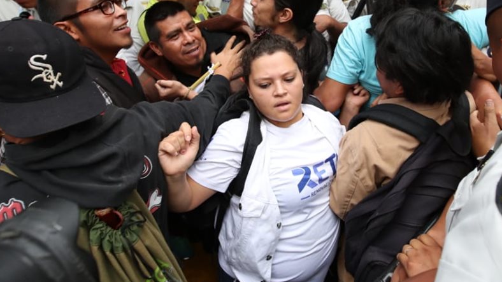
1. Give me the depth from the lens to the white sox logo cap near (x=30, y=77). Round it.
65 cm
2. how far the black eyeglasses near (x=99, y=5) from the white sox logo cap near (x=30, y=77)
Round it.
52 cm
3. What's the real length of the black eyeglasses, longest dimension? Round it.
19 cm
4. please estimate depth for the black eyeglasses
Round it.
112 cm
